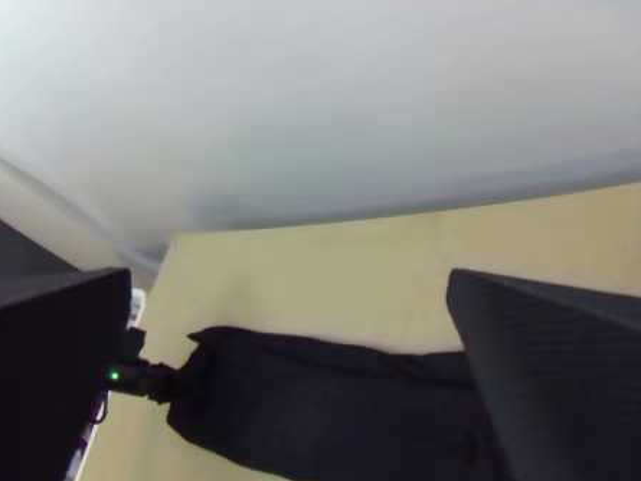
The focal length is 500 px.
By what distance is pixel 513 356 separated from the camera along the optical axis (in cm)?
8.3

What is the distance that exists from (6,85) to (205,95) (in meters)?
0.446

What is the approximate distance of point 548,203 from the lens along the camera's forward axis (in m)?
0.536

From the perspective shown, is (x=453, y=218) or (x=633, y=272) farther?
(x=453, y=218)

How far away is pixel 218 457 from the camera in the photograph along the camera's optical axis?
65.7 cm

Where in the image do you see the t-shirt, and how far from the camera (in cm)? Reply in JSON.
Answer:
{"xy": [326, 416], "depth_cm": 58.0}

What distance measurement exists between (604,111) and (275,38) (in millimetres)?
399

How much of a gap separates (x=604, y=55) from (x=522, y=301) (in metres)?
0.480

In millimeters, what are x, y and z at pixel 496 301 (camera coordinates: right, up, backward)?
(33, -12, -89)

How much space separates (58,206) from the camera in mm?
1222

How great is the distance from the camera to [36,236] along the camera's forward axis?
5.134 ft

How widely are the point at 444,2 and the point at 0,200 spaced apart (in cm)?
146.4

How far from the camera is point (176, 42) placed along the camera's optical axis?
57.3cm

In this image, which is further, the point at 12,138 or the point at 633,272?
the point at 12,138

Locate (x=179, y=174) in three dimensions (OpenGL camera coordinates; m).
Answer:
(-0.264, 0.119, -0.895)

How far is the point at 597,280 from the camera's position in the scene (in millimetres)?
458

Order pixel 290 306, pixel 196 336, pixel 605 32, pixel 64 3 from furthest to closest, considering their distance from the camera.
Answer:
pixel 196 336
pixel 290 306
pixel 64 3
pixel 605 32

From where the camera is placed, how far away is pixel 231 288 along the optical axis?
32.49 inches
